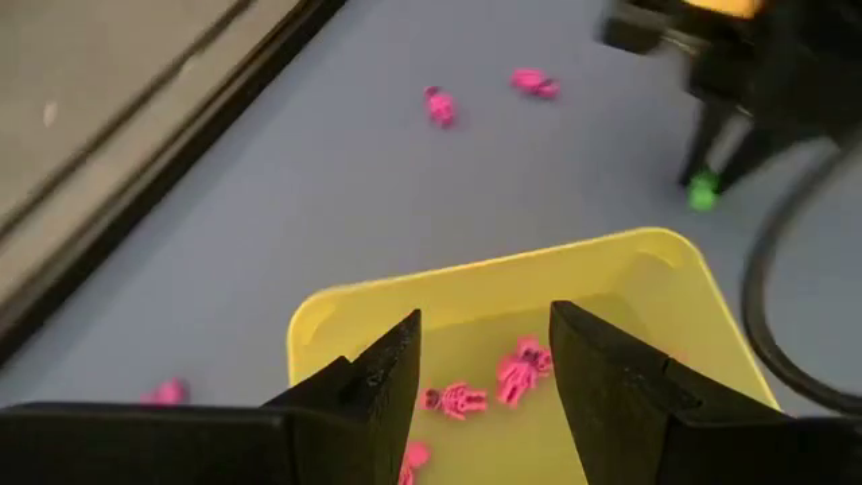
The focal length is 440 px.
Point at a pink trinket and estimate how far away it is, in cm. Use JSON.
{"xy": [531, 80], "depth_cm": 32.2}
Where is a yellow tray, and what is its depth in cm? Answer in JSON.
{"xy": [633, 274], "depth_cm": 22.9}
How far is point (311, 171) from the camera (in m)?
0.308
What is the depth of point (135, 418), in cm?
3.5
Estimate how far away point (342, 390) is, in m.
0.063
